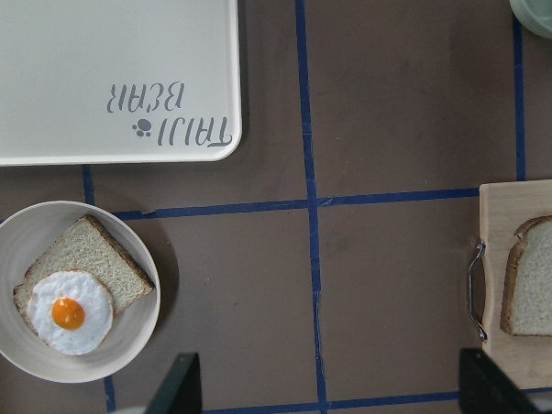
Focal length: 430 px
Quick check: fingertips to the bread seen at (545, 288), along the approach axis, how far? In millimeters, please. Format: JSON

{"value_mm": 300}

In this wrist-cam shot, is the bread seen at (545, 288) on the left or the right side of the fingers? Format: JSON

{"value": "right"}

